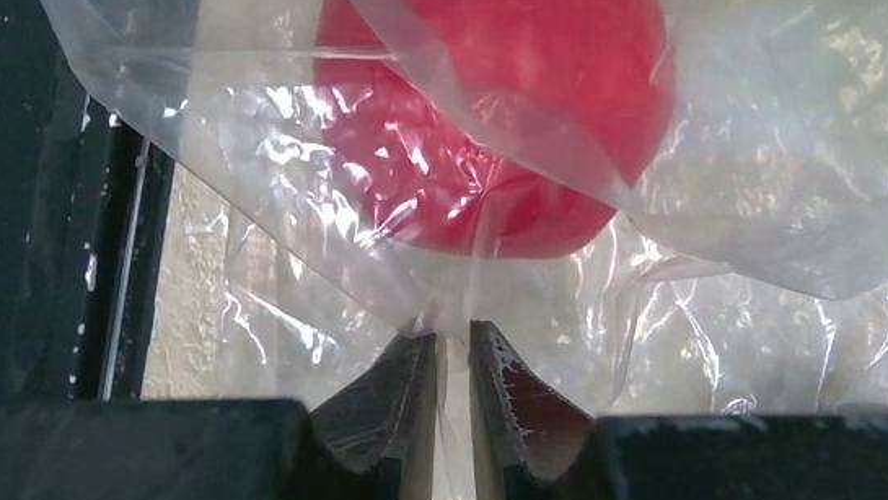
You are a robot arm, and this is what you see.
pointing line of jaws within 1.3 inches of the red apple seen at x=535, y=0 no
how far away is the red apple seen at x=535, y=0 from the camera in this shot
Give it in inches. 5.4
